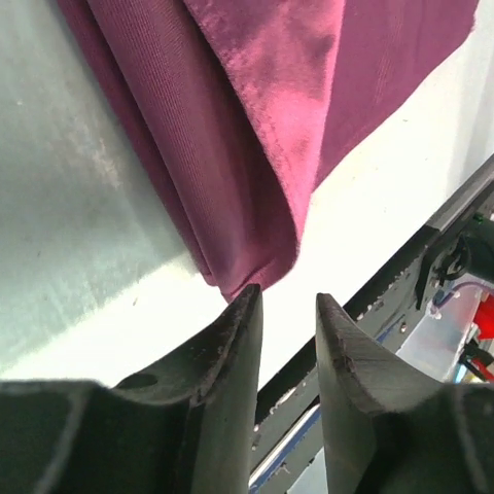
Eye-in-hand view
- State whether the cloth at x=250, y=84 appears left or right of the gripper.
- left
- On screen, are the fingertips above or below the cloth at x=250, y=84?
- below
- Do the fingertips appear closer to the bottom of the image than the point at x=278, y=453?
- no
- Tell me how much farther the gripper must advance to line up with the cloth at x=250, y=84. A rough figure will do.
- approx. 2 inches
